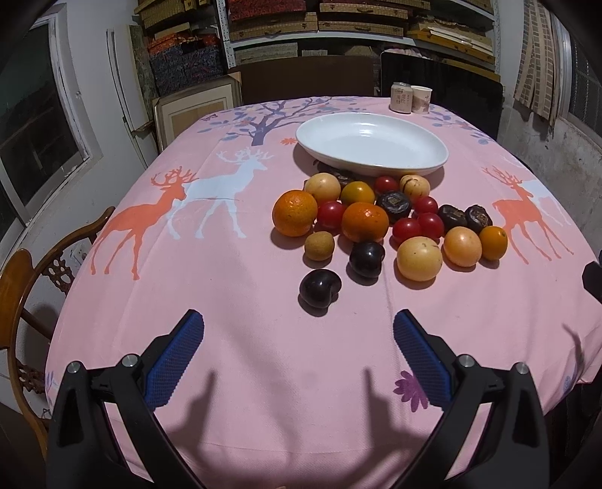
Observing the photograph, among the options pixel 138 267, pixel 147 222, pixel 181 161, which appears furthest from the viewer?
pixel 181 161

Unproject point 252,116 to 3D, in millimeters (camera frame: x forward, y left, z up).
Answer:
(553, 124, 361)

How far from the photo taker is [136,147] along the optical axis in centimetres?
116.3

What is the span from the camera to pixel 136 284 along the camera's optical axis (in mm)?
203

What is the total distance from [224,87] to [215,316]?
4.815ft

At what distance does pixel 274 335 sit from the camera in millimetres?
168

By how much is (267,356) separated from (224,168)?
306mm

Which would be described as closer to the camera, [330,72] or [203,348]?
[203,348]

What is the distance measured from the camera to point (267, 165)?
13.73 inches

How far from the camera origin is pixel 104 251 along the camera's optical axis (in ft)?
0.774

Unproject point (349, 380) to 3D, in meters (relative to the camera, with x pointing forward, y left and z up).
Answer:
(0.139, -0.036, -0.092)

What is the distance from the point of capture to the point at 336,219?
22.6cm

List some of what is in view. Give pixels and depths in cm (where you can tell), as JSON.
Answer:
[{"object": "wooden chair", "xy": [30, 271]}, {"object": "empty white oval plate", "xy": [373, 145], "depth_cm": 36.3}]

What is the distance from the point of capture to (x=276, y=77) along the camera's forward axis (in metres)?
1.132

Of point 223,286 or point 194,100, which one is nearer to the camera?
point 223,286

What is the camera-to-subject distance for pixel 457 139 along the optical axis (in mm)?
407

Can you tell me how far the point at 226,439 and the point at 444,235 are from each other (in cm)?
27.9

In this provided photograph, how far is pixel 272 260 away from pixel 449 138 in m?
0.502
